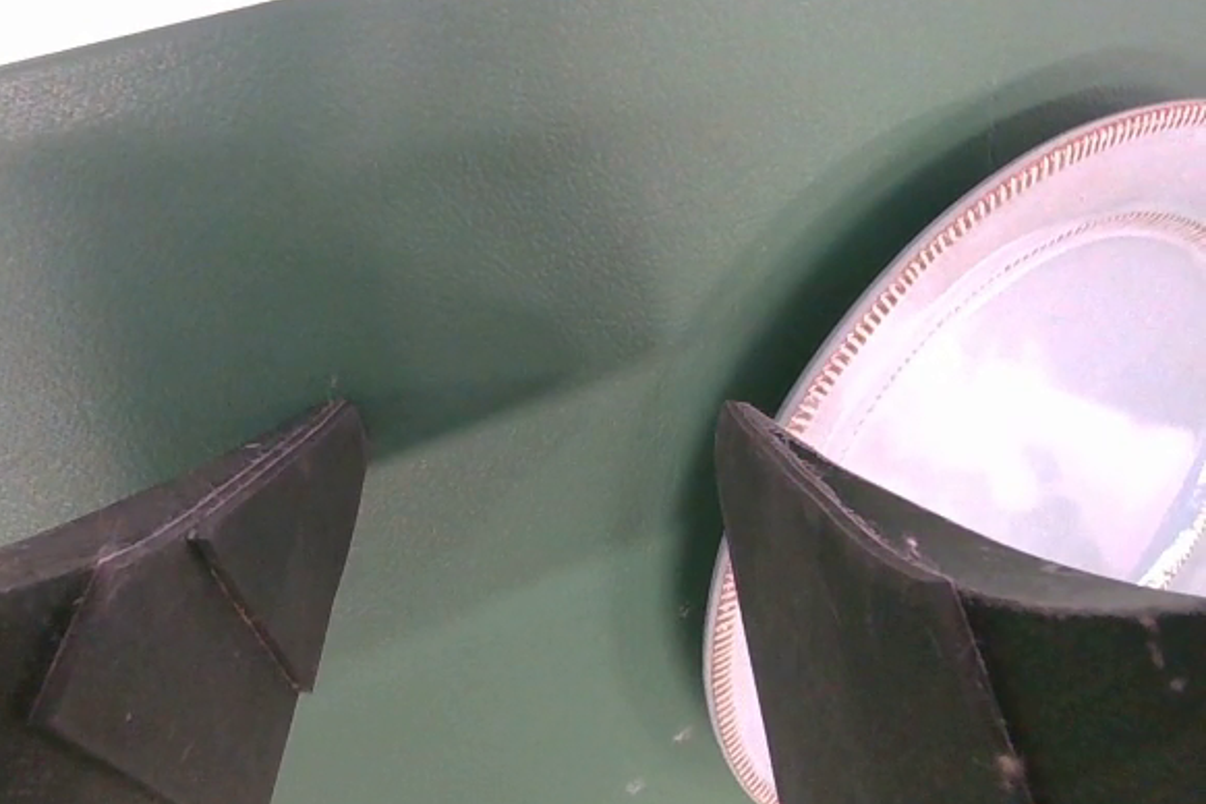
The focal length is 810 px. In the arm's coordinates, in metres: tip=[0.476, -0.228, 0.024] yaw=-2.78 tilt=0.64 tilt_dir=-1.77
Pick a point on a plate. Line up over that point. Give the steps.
Plate: at (1010, 380)
Going straight down, the gripper lands at: (506, 387)
Gap right in the picture ≈ 0.137 m
Gap up in the picture ≈ -0.021 m
Picture right, in the arm's axes = (cos(yaw), sin(yaw)) = (cos(-2.78), sin(-2.78)) = (-0.935, -0.354)
Picture up, in the arm's axes = (-sin(yaw), cos(yaw)) = (0.354, -0.935)
Move = gap right × picture right + gap up × picture up = 0.137 × (-0.935, -0.354) + (-0.021) × (0.354, -0.935) = (-0.136, -0.029) m
Goal = tip + move = (0.476, -0.228) + (-0.136, -0.029) = (0.340, -0.257) m
Length of the move = √((-0.136)² + (-0.029)²) = 0.139 m
Lined up already (within 0.02 m)? 0.139 ≥ 0.02, so no
